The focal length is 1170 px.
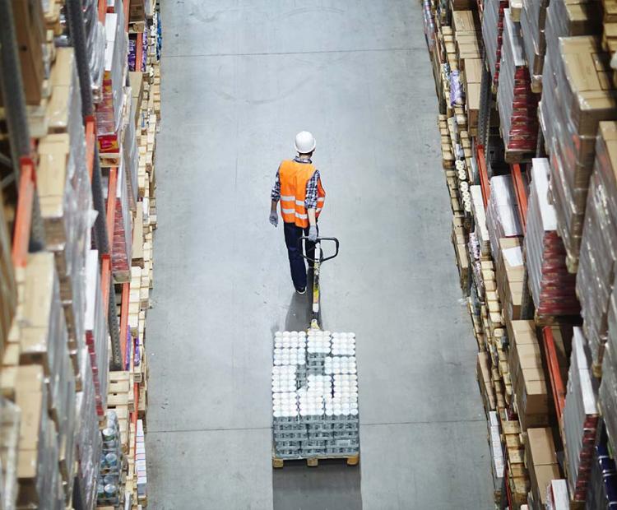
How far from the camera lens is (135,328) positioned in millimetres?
10648

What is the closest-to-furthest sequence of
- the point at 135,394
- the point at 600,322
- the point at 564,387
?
the point at 600,322, the point at 564,387, the point at 135,394

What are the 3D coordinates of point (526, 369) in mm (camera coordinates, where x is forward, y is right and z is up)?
(9516, 1777, -937)

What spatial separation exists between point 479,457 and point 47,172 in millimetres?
5926

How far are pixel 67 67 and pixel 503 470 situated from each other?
557cm

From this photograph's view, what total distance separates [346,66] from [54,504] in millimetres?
10229

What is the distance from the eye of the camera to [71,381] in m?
7.20

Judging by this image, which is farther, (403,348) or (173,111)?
(173,111)

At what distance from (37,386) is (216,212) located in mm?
7780

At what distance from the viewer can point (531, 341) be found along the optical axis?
9.70m

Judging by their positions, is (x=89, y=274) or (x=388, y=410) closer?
(x=89, y=274)

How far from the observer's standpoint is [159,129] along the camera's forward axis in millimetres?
14750

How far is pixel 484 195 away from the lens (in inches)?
476

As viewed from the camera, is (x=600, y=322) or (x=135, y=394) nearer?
(x=600, y=322)

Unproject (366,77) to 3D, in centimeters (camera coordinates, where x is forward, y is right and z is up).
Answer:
(1553, 77, 236)

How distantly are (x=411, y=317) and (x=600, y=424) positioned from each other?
188 inches

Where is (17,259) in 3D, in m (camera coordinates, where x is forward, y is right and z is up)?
(6.11, -1.53, -0.02)

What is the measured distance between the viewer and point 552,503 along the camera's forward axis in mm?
8758

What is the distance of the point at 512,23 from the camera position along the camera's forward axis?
402 inches

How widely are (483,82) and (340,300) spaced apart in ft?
9.05

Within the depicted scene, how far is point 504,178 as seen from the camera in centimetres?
1116

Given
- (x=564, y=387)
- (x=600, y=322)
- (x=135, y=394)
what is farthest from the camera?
(x=135, y=394)

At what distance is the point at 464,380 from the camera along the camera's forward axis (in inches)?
465
